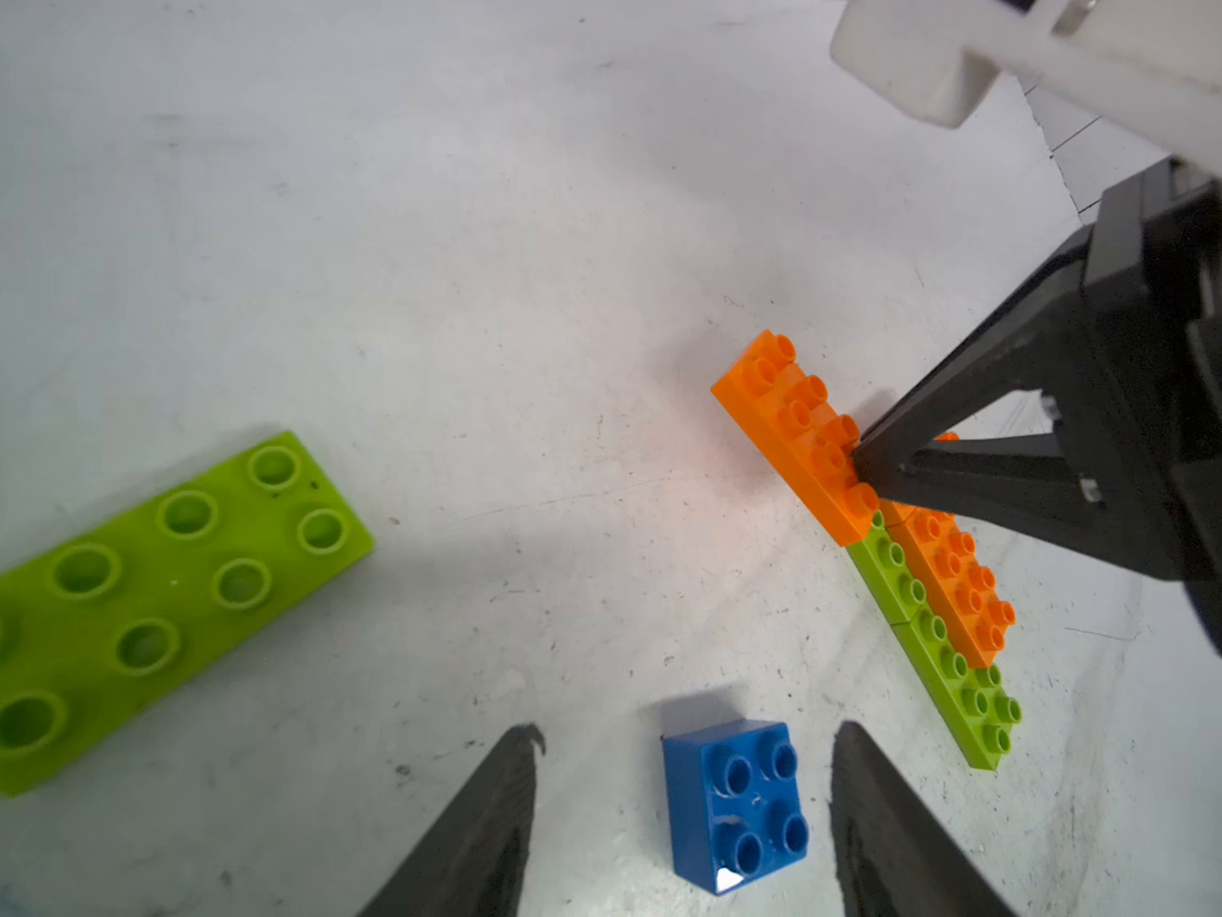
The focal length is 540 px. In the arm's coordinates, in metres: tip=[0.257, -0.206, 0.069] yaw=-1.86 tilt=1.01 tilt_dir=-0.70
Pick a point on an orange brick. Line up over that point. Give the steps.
Orange brick: at (772, 397)
Going straight down, the gripper lands at: (543, 730)
Error right in the image ≈ 0.052 m
Error up in the image ≈ 0.087 m
Image right, in the arm's axes = (cos(yaw), sin(yaw)) = (cos(-1.86), sin(-1.86)) = (-0.285, -0.958)
Image up, in the arm's axes = (-sin(yaw), cos(yaw)) = (0.958, -0.285)
Move = error right × image right + error up × image up = 0.052 × (-0.285, -0.958) + 0.087 × (0.958, -0.285) = (0.069, -0.075) m
New position = tip + move = (0.257, -0.206) + (0.069, -0.075) = (0.326, -0.281) m
Distance to move = √(0.069² + (-0.075)²) = 0.102 m
Lined up already (within 0.02 m)? 0.102 ≥ 0.02, so no
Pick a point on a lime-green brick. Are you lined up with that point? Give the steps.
Lime-green brick: at (45, 656)
Going straight down, the gripper lands at: (543, 730)
Error right in the image ≈ -0.093 m
Error up in the image ≈ 0.013 m
Image right, in the arm's axes = (cos(yaw), sin(yaw)) = (cos(-1.86), sin(-1.86)) = (-0.285, -0.958)
Image up, in the arm's axes = (-sin(yaw), cos(yaw)) = (0.958, -0.285)
Move = error right × image right + error up × image up = -0.093 × (-0.285, -0.958) + 0.013 × (0.958, -0.285) = (0.039, 0.085) m
New position = tip + move = (0.257, -0.206) + (0.039, 0.085) = (0.296, -0.121) m
Distance to move = √(0.039² + 0.085²) = 0.094 m
Lined up (within 0.02 m)? 0.094 ≥ 0.02, so no
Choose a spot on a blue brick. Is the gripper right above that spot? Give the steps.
Blue brick: at (729, 766)
Going straight down, the gripper lands at: (543, 730)
Error right in the image ≈ 0.042 m
Error up in the image ≈ -0.008 m
Image right, in the arm's axes = (cos(yaw), sin(yaw)) = (cos(-1.86), sin(-1.86)) = (-0.285, -0.958)
Image up, in the arm's axes = (-sin(yaw), cos(yaw)) = (0.958, -0.285)
Move = error right × image right + error up × image up = 0.042 × (-0.285, -0.958) + (-0.008) × (0.958, -0.285) = (-0.020, -0.038) m
New position = tip + move = (0.257, -0.206) + (-0.020, -0.038) = (0.237, -0.244) m
Distance to move = √((-0.020)² + (-0.038)²) = 0.043 m
Lined up (within 0.02 m)? 0.043 ≥ 0.02, so no
